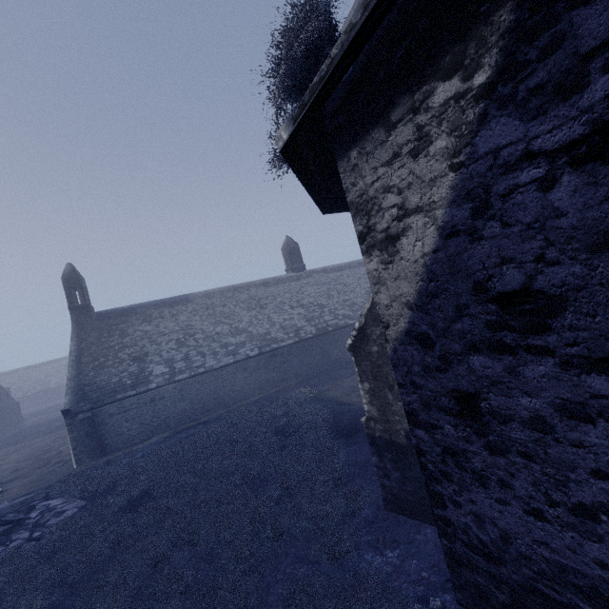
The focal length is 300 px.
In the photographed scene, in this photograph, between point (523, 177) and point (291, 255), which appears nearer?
point (523, 177)

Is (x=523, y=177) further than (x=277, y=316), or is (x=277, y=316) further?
(x=277, y=316)

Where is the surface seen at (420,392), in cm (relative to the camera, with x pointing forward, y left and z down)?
(324, -123, 94)

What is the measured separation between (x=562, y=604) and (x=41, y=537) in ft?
47.8

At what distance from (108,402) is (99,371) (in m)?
2.72

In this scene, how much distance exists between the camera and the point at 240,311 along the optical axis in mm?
25828

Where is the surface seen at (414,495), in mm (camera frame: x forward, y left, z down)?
(6652, -2401, 4168)

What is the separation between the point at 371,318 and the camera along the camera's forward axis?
21.7 feet

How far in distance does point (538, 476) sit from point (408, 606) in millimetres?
4183

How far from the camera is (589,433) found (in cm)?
200

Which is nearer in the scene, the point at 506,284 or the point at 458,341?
the point at 506,284

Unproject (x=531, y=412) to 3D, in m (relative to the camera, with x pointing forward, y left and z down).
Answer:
(2.29, -1.71, 0.81)

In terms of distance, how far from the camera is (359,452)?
1028 cm

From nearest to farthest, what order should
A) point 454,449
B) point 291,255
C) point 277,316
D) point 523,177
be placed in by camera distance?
1. point 523,177
2. point 454,449
3. point 277,316
4. point 291,255

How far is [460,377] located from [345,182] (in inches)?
93.9

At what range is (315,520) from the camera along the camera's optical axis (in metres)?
7.09

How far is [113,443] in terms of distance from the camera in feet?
58.6

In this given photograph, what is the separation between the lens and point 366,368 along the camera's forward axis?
6930 millimetres

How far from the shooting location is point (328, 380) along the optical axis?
68.7 ft

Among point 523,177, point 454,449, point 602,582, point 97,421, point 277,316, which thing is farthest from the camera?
point 277,316

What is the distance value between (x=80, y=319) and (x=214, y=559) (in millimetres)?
21868

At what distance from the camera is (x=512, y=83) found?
1.94 m

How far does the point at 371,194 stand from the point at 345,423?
11575 millimetres
